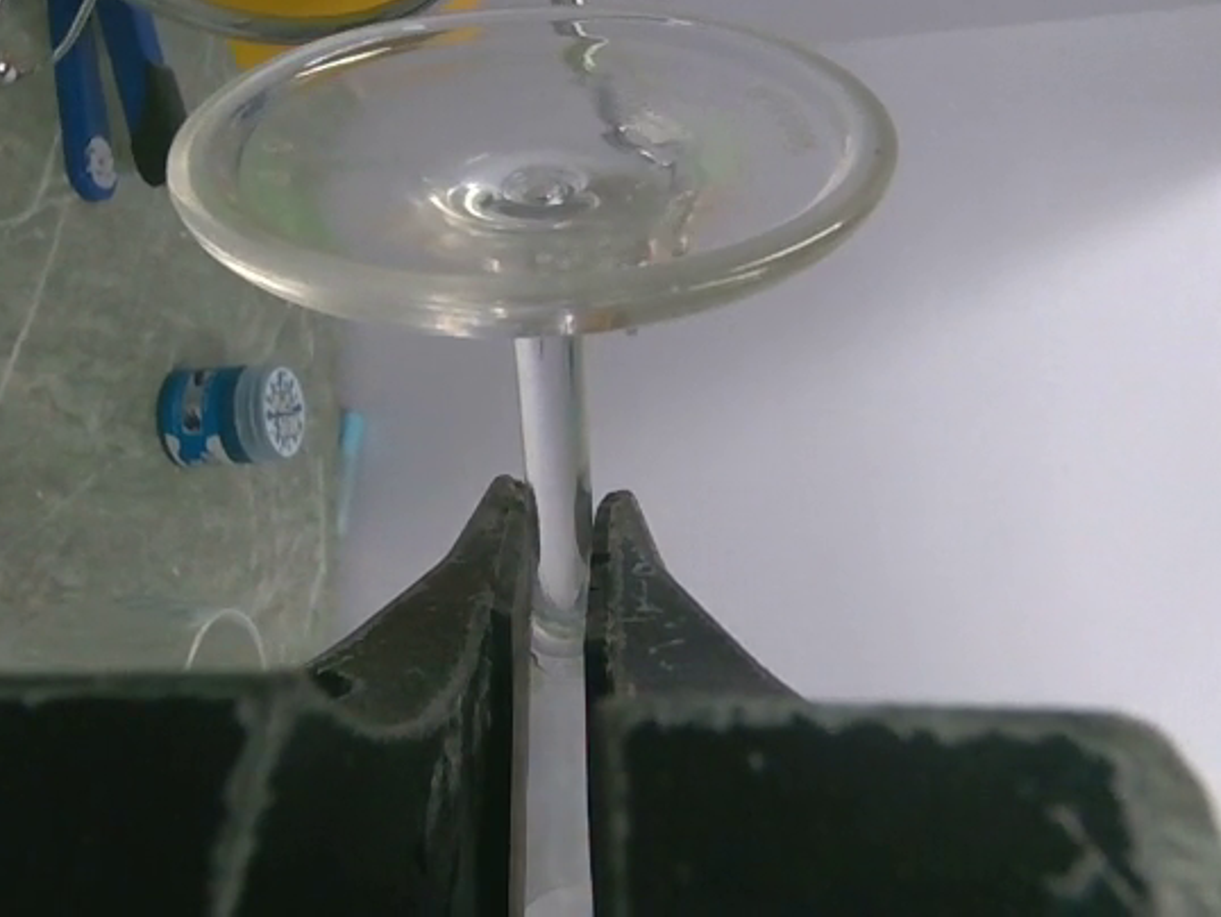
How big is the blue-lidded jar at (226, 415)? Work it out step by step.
True size ~ 8.8 cm
Opposite edges: (157, 419), (304, 411)
Size in the image = sqrt((304 - 157)**2 + (419 - 411)**2) = 147 px
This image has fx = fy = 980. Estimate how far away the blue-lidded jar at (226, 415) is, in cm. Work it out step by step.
Distance = focal length * true size / size in the image = 980 * 8.8 / 147 = 58.7 cm
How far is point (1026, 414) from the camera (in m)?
0.878
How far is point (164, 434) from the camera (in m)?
0.607
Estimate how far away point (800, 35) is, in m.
0.951
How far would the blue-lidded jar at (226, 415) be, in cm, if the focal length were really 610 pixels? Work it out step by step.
Distance = focal length * true size / size in the image = 610 * 8.8 / 147 = 36.5 cm
